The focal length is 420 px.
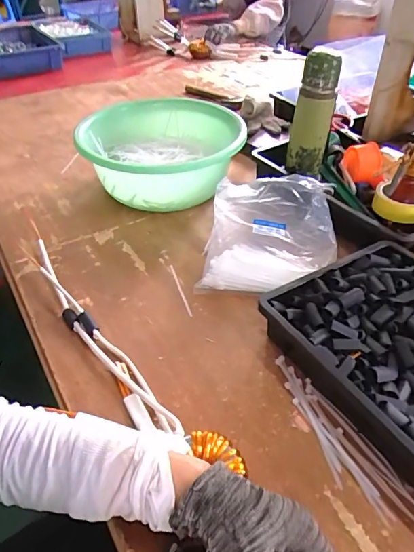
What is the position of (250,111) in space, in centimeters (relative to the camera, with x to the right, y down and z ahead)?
(9.8, -37.5, 96.7)

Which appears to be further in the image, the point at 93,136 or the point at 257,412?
the point at 93,136

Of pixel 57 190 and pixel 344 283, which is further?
pixel 57 190

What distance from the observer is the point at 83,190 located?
859 mm

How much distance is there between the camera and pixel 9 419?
0.386 meters

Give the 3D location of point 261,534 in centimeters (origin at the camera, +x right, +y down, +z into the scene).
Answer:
(3.7, 17.8, 29.1)

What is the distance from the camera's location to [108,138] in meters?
0.870

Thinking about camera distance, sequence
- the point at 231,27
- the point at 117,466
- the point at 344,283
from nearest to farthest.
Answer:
the point at 117,466 < the point at 344,283 < the point at 231,27

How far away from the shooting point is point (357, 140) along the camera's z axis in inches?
34.42

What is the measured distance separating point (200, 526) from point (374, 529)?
186 millimetres

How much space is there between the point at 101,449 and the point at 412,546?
0.952 ft

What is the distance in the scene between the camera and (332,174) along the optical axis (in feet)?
2.680

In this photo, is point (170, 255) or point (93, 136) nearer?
point (170, 255)

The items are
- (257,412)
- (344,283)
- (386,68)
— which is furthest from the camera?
(386,68)

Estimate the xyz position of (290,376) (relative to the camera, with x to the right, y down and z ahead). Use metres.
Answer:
(0.101, 0.122, 0.515)

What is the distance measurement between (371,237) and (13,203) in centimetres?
64.9

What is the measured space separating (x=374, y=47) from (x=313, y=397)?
88.0 centimetres

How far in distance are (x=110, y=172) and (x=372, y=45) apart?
27.77 inches

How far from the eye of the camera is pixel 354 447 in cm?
44.8

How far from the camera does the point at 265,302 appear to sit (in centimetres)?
52.6

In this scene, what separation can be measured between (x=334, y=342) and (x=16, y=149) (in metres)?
0.857

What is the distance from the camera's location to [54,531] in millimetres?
519

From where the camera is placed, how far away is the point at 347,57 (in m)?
1.067
